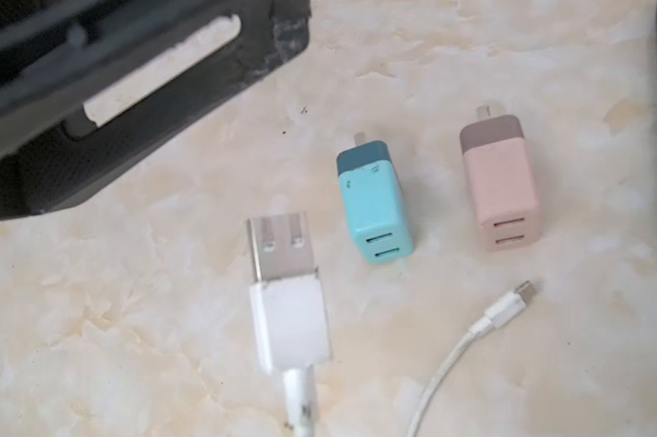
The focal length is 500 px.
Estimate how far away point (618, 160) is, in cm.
23.7
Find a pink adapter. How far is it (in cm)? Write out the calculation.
Position in the image: (492, 141)
Opposite edges: (468, 183), (531, 170)
Apparent size = √((531 - 468)² + (183 - 170)²) = 64 px
Actual size ≈ 2.6 cm
Depth = focal length · actual size / apparent size = 500 · 2.6 / 64 = 20.3 cm
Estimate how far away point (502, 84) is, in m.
0.277
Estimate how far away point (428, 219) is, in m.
0.261
